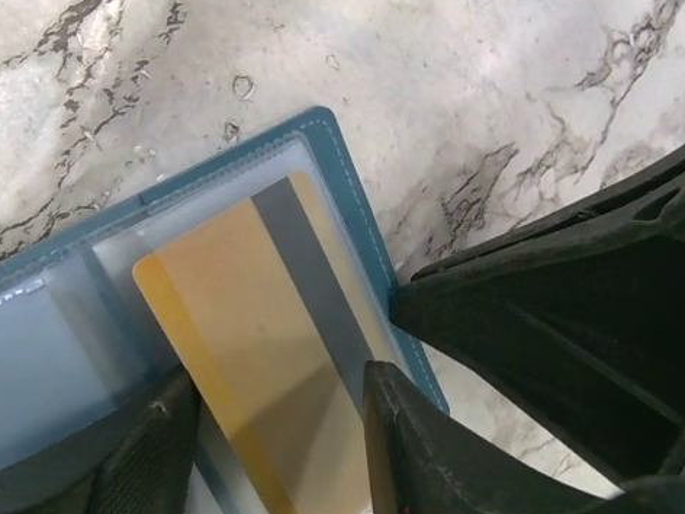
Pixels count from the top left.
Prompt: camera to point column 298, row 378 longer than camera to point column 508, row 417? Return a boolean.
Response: false

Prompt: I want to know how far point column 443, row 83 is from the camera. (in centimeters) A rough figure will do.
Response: 20 cm

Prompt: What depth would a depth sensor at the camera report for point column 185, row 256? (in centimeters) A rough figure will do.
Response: 14 cm

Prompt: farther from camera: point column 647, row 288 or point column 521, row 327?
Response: point column 521, row 327

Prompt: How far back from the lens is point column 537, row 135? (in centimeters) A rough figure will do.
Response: 22 cm

